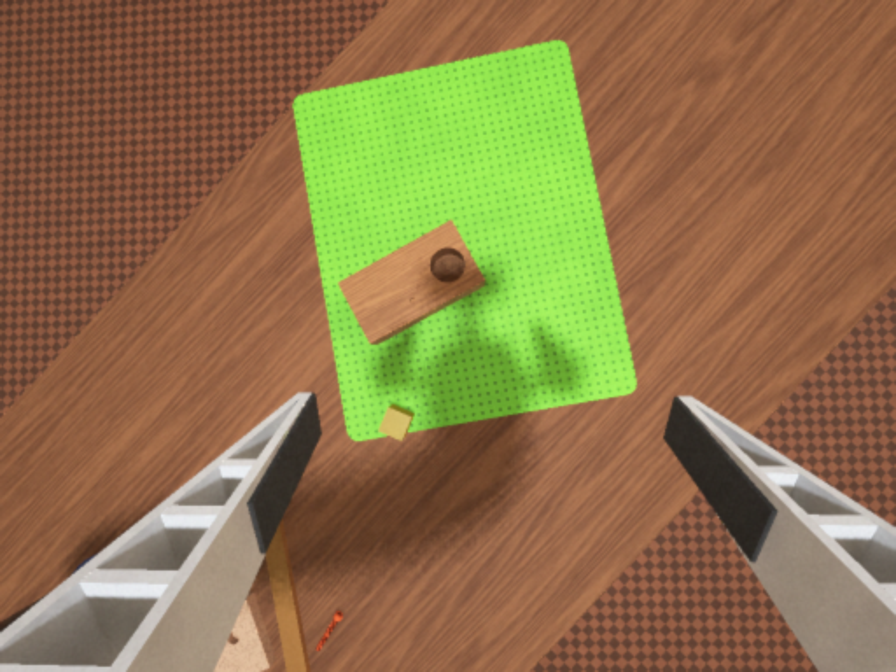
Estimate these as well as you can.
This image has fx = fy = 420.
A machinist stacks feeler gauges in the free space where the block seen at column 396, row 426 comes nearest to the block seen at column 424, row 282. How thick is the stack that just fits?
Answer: 6 cm
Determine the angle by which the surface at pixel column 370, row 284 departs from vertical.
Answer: 90 degrees
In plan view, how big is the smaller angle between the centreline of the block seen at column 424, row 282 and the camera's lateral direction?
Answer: 29 degrees
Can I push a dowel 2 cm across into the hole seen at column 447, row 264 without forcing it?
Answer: yes
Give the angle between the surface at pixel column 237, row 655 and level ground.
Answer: 0 degrees
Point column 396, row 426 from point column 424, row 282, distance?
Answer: 13 cm
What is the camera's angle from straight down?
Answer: 4 degrees
